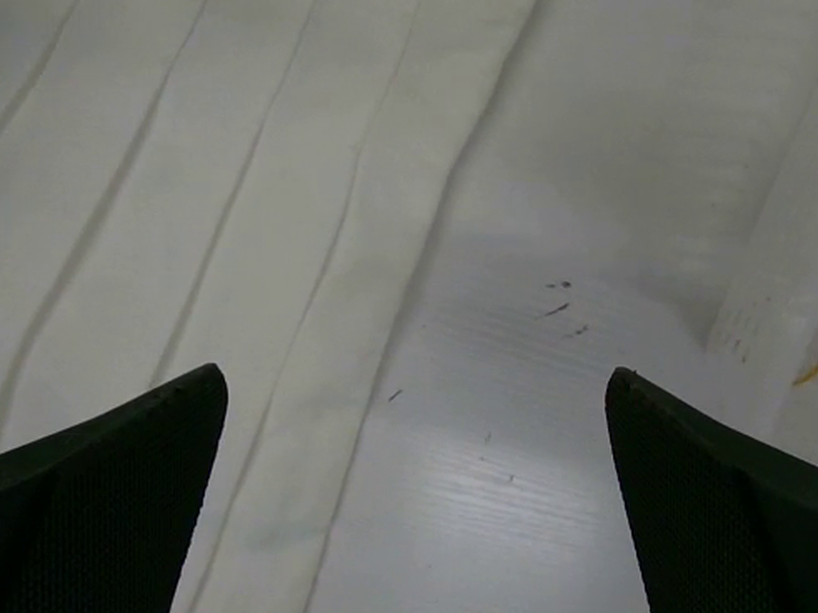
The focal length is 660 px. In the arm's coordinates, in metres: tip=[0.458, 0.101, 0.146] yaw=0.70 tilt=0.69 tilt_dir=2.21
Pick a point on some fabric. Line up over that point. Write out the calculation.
Fabric: pixel (185, 122)
Where the gripper would land: (412, 285)
Error right in the image: about -0.089 m
Error up in the image: about 0.066 m
Image right, in the arm's axes = (cos(yaw), sin(yaw)) = (cos(0.70), sin(0.70)) = (0.765, 0.644)
Image up, in the arm's axes = (-sin(yaw), cos(yaw)) = (-0.644, 0.765)
Move = error right * image right + error up * image up = -0.089 * (0.765, 0.644) + 0.066 * (-0.644, 0.765) = (-0.111, -0.007) m
Goal = tip + move = (0.458, 0.101) + (-0.111, -0.007) = (0.347, 0.094) m
Distance to move = sqrt((-0.111)^2 + (-0.007)^2) = 0.111 m
Lined up before moving (within 0.02 m)? 0.111 >= 0.02, so no
